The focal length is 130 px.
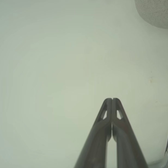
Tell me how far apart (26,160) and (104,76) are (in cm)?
66.5

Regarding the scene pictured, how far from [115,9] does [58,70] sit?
12.55 inches

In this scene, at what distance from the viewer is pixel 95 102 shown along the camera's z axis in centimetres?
64.2

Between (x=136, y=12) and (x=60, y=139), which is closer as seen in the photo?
(x=136, y=12)

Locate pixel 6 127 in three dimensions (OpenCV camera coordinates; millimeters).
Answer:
(-364, 207, 706)

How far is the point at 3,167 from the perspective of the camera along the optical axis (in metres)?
0.825

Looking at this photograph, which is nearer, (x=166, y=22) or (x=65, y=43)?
(x=166, y=22)

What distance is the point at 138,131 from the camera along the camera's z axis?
0.694 meters

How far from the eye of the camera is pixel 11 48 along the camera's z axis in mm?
567

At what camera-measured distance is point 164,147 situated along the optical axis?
0.732m

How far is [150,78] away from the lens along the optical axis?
573mm

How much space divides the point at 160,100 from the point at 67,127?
0.503m

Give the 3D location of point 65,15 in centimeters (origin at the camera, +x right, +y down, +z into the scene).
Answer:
(-6.0, -23.8, 51.3)

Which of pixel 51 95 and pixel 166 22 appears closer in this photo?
pixel 166 22

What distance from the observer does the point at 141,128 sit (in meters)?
0.688

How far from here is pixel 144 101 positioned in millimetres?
621

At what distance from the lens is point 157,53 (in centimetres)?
52.8

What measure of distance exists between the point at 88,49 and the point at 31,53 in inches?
8.27

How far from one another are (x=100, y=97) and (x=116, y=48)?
232 millimetres

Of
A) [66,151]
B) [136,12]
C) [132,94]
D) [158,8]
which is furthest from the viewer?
[66,151]

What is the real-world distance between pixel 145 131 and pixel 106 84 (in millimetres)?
382

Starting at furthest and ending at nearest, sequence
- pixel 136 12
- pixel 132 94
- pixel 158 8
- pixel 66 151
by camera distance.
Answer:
pixel 66 151 → pixel 132 94 → pixel 136 12 → pixel 158 8

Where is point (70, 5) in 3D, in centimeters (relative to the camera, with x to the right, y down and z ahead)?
(-4.1, -26.8, 49.8)
